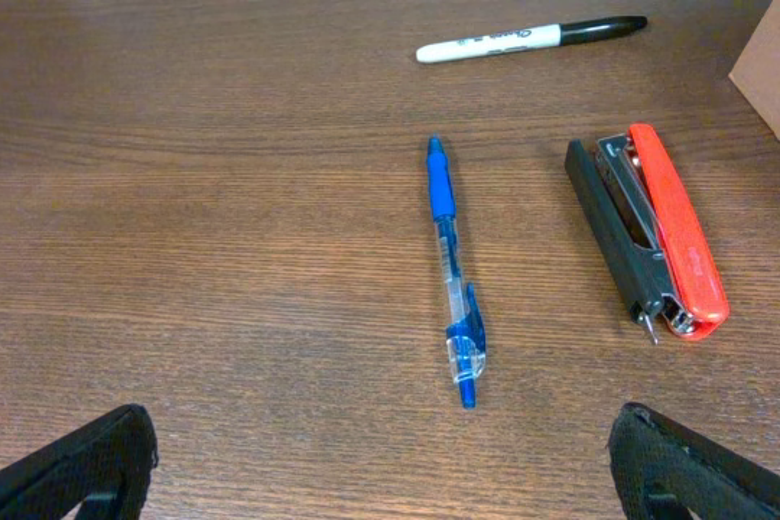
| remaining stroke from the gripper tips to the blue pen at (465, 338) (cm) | 8.9 |
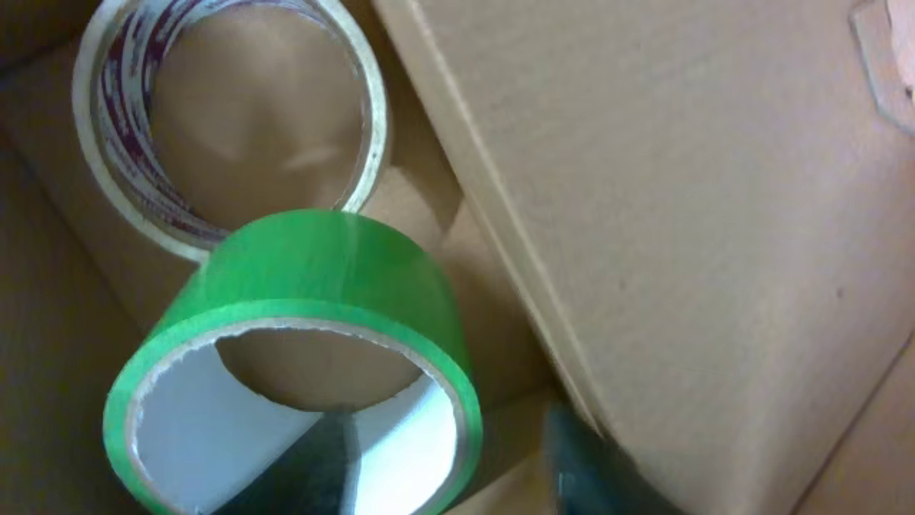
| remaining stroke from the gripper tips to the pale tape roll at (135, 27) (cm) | 8.3 |
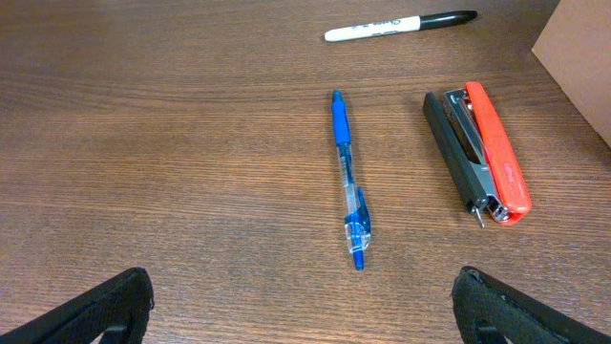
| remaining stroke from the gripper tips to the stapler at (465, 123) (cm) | 13.1 |
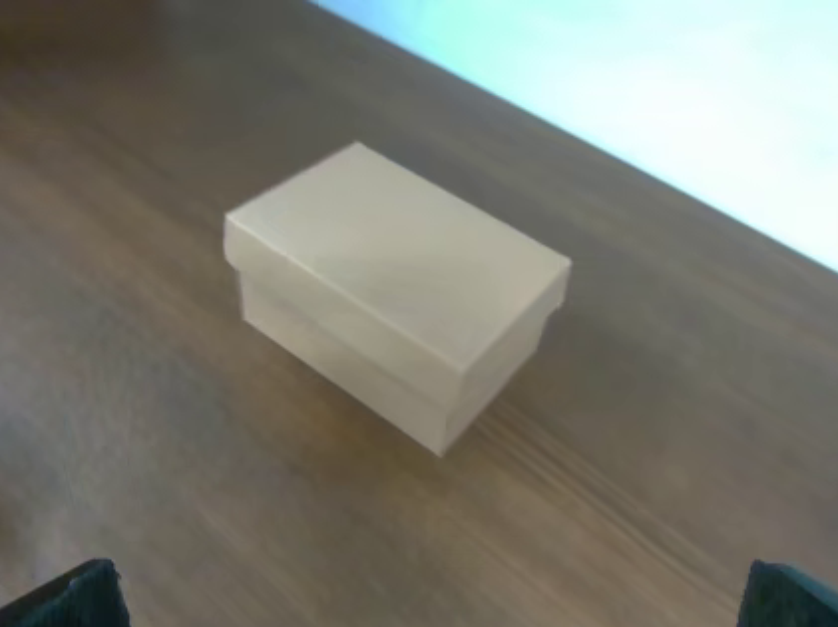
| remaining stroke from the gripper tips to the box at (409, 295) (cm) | 31.4 |
